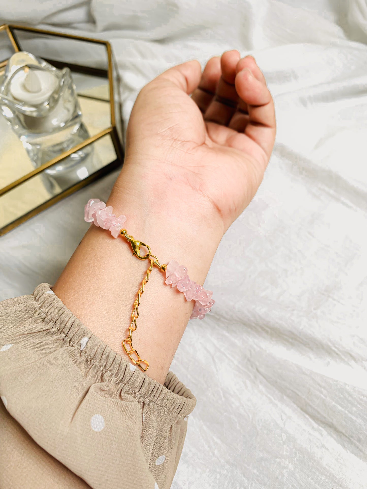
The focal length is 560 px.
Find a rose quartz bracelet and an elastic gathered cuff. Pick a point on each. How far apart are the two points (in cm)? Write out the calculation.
Rose quartz bracelet: pixel (171, 270), depth ≈ 26.1 cm
Elastic gathered cuff: pixel (112, 359), depth ≈ 23.2 cm
Difference in the image plane ≈ 4.2 cm
Depth difference = 26.1 - 23.2 = 2.9 cm
Straight-line distance = √(difference in the image plane² + depth difference²) = √(4.2² + 2.9²) = 5.1 cm
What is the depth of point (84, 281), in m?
0.257
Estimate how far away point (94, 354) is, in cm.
23.2
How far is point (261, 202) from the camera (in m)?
0.328
